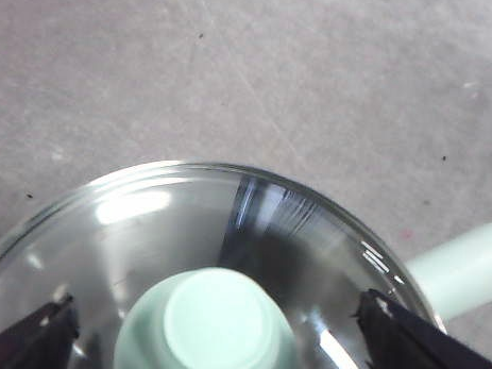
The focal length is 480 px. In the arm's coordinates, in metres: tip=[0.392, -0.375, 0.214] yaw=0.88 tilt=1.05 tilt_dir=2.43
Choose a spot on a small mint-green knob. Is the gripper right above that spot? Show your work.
Small mint-green knob: at (210, 351)
Where the gripper would land: (223, 306)
Offset right in the picture: about -0.003 m
Offset up in the picture: about -0.013 m
Picture right, in the arm's axes = (cos(yaw), sin(yaw)) = (cos(0.88), sin(0.88)) = (0.637, 0.771)
Picture up, in the arm's axes = (-sin(yaw), cos(yaw)) = (-0.771, 0.637)
Move = offset right * picture right + offset up * picture up = -0.003 * (0.637, 0.771) + (-0.013) * (-0.771, 0.637) = (0.008, -0.011) m
Target = tip + move = (0.392, -0.375) + (0.008, -0.011) = (0.400, -0.386) m
Length of the move = sqrt(0.008^2 + (-0.011)^2) = 0.014 m
Lined up (within 0.02 m)? 0.014 < 0.02, so yes
